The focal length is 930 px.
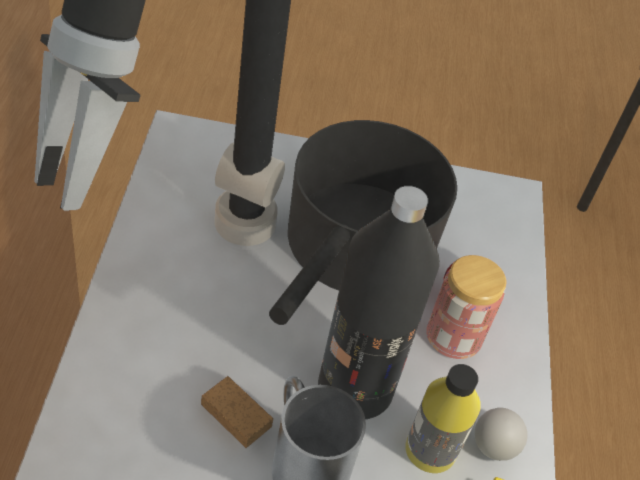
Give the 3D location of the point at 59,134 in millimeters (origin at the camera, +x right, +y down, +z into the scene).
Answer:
(-191, -78, 684)

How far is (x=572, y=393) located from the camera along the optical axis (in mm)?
2001

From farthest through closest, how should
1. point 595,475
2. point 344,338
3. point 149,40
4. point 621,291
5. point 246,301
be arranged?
point 149,40
point 621,291
point 595,475
point 246,301
point 344,338

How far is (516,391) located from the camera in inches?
42.77

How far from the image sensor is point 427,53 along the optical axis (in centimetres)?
273.8

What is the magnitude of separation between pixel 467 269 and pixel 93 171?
1.651ft

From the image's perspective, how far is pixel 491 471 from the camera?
1.01 m

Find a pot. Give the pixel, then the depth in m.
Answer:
[355, 195], 1.259 m

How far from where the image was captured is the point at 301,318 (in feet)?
3.66

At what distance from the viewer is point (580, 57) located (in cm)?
282.5

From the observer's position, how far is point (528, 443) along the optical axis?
41.03 inches

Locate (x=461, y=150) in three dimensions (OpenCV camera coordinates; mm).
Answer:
(376, -238, 2474)

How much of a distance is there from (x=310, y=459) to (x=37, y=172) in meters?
0.38

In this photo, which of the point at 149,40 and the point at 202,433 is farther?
the point at 149,40

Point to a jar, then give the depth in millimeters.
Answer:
(466,306), 1029 millimeters

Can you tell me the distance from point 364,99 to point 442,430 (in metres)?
1.72

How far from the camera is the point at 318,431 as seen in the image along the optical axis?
39.23 inches

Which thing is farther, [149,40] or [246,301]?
[149,40]

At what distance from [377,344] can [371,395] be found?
0.10 meters
